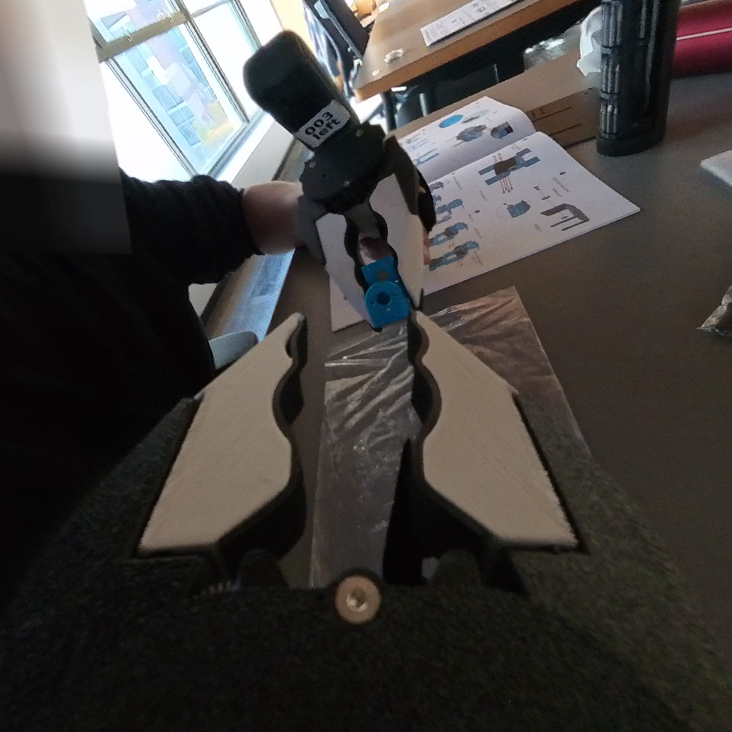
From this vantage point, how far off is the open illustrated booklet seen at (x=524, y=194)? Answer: 15.5 inches.
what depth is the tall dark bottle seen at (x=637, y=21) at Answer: 11.7 inches.
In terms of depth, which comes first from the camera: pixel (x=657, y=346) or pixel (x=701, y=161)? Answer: Pixel (x=657, y=346).
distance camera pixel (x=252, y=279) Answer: 90.8 inches.
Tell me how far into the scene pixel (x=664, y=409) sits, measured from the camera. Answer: 8.6 inches.
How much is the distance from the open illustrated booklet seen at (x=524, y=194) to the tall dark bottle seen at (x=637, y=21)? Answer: 5.7 inches.
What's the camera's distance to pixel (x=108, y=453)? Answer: 13.1 inches.
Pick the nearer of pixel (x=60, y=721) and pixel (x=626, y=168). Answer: Pixel (x=60, y=721).
